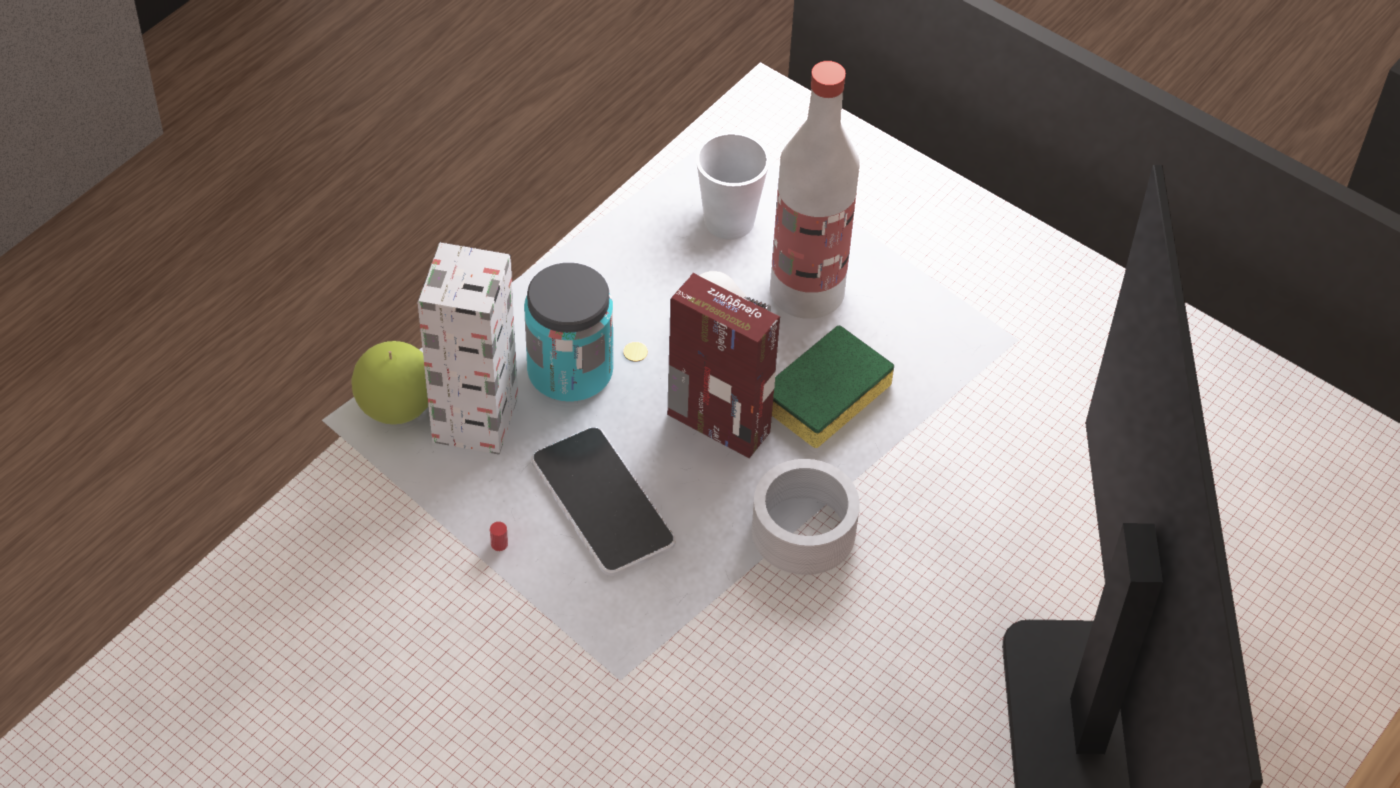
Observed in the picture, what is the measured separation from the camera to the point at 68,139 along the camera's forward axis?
349.5 centimetres

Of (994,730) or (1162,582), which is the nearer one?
(1162,582)

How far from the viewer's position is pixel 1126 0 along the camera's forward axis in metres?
3.934

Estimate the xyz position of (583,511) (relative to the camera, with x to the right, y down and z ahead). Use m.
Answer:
(-0.108, 0.109, 2.141)

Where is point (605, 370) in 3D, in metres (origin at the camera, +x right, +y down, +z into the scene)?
(-0.090, -0.023, 2.215)

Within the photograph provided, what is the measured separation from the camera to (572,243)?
2355 mm

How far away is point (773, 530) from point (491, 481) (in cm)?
27.8

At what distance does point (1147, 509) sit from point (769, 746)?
0.397 meters

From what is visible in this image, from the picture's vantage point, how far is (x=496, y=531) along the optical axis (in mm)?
2104

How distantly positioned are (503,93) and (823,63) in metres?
1.727

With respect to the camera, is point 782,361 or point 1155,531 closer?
point 1155,531

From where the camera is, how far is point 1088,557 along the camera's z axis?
213.5cm

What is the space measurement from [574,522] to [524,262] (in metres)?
1.445

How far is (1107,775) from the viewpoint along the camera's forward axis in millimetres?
1985

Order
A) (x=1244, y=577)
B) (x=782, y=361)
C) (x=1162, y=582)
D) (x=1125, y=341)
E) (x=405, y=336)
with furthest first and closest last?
(x=405, y=336) → (x=782, y=361) → (x=1244, y=577) → (x=1125, y=341) → (x=1162, y=582)

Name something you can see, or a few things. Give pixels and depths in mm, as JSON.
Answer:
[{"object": "jar", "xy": [569, 332], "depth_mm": 2145}, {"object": "phone", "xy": [603, 501], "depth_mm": 2148}]

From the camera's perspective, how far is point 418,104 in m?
3.736

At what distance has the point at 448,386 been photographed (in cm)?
211.9
